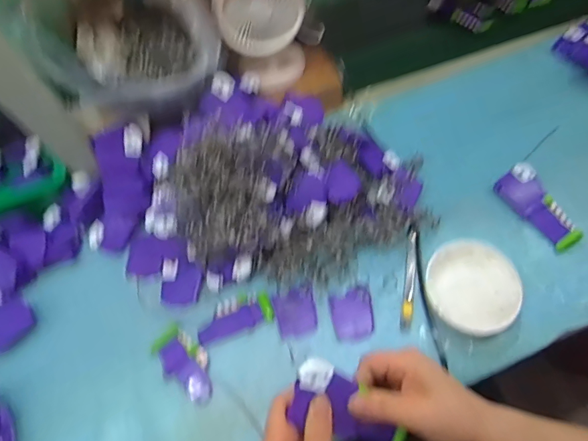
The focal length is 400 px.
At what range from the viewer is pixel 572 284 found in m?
0.458

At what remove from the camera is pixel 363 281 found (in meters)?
0.499

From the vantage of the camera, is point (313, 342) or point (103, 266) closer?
point (313, 342)

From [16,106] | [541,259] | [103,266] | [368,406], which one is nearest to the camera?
[368,406]

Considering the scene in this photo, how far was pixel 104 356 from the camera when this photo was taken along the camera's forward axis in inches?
19.57

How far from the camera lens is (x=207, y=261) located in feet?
1.658

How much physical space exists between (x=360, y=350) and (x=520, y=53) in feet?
1.805

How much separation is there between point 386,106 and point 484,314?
13.55 inches

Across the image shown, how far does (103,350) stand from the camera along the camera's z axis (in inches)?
19.71

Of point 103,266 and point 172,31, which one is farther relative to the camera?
point 103,266

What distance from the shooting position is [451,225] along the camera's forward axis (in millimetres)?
511

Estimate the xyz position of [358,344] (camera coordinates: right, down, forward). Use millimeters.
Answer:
(76, 142, 466)

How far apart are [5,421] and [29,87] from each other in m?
0.353

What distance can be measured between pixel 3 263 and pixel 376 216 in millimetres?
478

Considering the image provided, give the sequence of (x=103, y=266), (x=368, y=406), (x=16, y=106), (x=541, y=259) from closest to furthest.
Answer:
(x=368, y=406), (x=16, y=106), (x=541, y=259), (x=103, y=266)

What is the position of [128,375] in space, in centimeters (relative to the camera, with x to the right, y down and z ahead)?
(-18.7, 17.5, 48.5)

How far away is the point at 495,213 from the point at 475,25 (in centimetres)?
38.8

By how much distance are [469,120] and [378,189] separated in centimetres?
20.9

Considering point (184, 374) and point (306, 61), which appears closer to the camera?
point (184, 374)

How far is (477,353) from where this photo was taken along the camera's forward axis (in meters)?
0.446

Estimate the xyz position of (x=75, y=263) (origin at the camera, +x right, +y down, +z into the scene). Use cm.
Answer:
(-28.9, 5.5, 55.7)

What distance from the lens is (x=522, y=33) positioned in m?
0.685

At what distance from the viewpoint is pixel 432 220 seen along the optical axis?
50.7 centimetres
